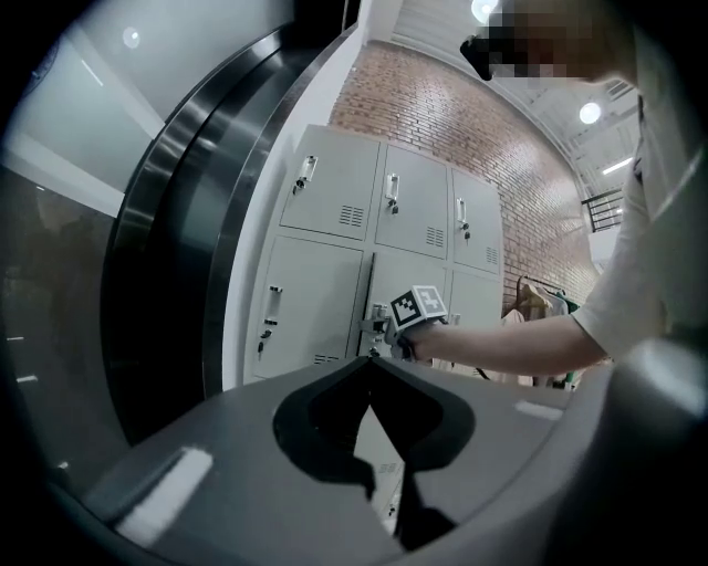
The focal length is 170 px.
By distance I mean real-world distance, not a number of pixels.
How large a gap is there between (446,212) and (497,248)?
285 millimetres

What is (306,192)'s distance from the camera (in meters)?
0.458

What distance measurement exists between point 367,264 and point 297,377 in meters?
0.415

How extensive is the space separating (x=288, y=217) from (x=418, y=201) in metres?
0.425

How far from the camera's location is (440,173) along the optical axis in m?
0.552

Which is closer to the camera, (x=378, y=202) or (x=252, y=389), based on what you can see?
(x=252, y=389)

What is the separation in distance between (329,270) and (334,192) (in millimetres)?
238

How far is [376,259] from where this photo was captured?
47.5 centimetres

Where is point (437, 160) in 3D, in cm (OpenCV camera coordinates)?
(33.7, -46.3, 55.2)

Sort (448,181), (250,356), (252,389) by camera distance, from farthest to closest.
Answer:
(448,181), (250,356), (252,389)

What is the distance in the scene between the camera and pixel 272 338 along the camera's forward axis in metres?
0.419

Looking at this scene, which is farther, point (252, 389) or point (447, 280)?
point (447, 280)

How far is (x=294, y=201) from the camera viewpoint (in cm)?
44.7

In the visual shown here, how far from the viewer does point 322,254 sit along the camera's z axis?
454 millimetres

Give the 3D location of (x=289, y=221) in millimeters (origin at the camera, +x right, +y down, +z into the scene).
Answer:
(-180, -153, 439)

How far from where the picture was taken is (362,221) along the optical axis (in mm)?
483

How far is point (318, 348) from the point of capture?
436mm

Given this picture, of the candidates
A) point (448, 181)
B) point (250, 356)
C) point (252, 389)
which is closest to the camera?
point (252, 389)

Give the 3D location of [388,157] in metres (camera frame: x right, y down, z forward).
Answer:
(0.127, -0.426, 0.520)

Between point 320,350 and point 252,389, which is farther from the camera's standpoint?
point 320,350

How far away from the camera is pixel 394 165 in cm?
52.1

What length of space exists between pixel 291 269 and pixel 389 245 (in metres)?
0.292

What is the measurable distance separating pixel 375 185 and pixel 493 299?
61.7 centimetres
